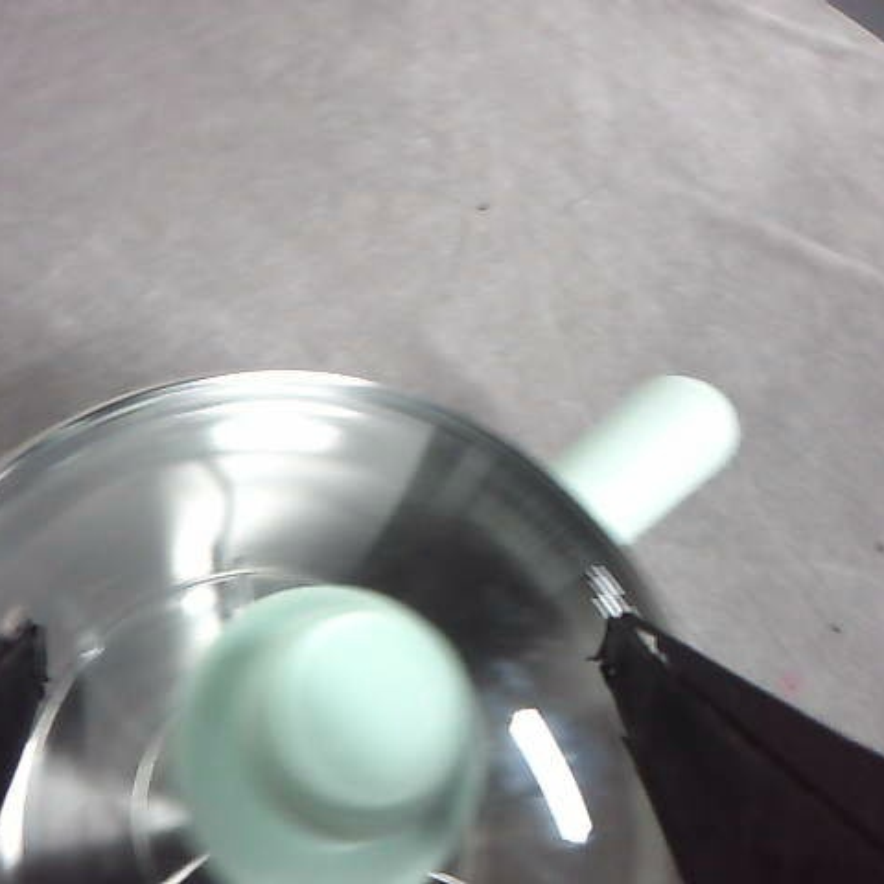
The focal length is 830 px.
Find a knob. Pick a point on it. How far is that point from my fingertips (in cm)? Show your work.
Where the fingertips would meet: at (333, 643), depth ≈ 12.3 cm
Knob: at (334, 733), depth ≈ 11.0 cm
Forward = object depth − fingertip depth = 11.0 − 12.3 = -1.3 cm
Right of the fingertips ≈ 0.0 cm
Down from the fingertips ≈ 0.9 cm
Distance = √(forward² + right² + down²) = √((-1.3)² + 0.0² + 0.9²) = 1.6 cm
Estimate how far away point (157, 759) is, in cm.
16.5
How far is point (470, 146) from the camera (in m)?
0.447
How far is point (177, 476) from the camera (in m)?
0.171
